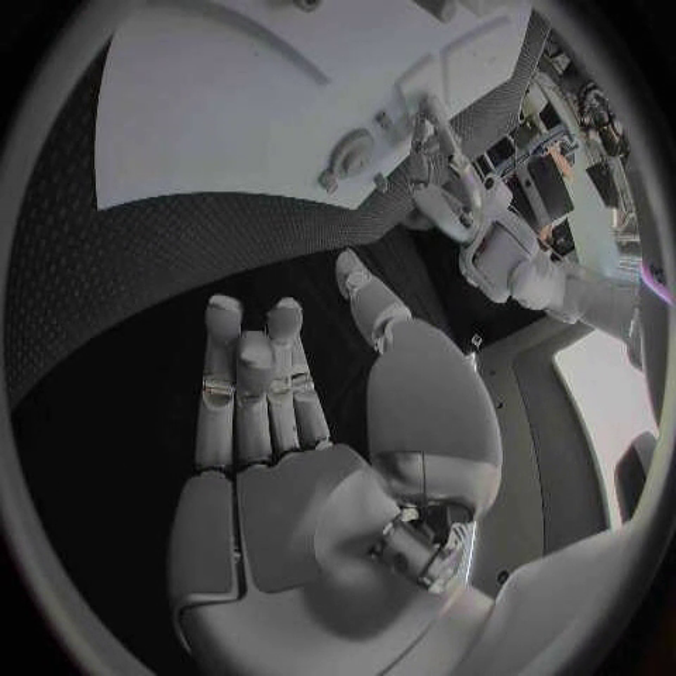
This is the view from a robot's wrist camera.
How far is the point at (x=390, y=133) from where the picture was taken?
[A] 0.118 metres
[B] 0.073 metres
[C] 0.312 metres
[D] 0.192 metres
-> D
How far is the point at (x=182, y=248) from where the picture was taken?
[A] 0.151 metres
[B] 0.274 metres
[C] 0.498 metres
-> A
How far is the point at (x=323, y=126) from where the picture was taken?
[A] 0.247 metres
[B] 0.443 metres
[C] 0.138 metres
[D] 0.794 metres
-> C
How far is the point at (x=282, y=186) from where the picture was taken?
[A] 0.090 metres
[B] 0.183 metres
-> B
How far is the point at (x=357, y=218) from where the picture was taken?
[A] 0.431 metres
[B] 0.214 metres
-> A
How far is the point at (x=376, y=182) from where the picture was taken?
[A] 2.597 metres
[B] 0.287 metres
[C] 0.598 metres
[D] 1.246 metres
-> B
